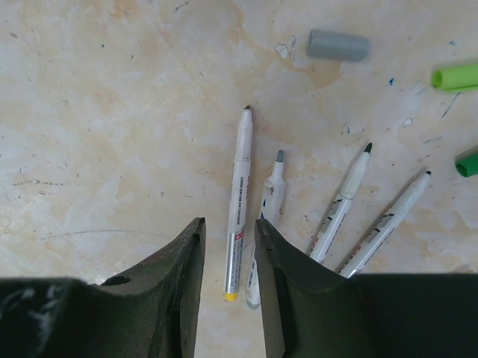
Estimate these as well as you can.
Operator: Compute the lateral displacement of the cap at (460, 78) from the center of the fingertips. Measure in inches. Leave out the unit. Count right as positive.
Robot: 4.8
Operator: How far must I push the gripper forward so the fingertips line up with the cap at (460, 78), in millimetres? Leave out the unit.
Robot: 59
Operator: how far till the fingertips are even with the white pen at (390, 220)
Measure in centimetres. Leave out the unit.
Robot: 1.7
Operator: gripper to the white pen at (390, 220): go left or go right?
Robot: right
